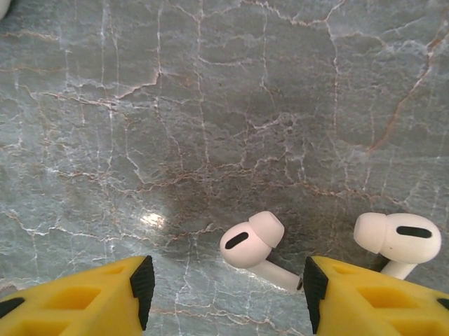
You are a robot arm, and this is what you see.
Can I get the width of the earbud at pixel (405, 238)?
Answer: 1.7 centimetres
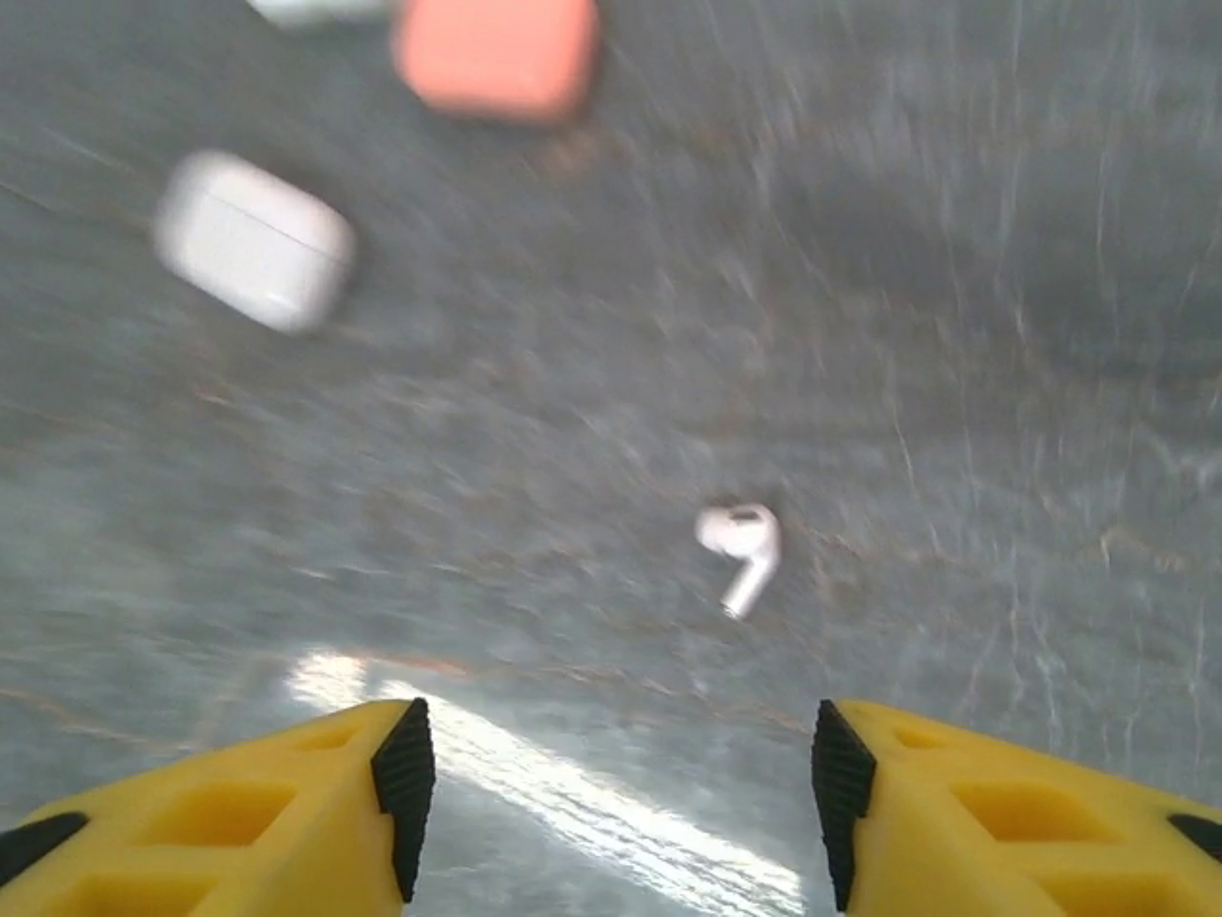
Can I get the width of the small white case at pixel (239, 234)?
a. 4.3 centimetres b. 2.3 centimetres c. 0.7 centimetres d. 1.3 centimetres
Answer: a.
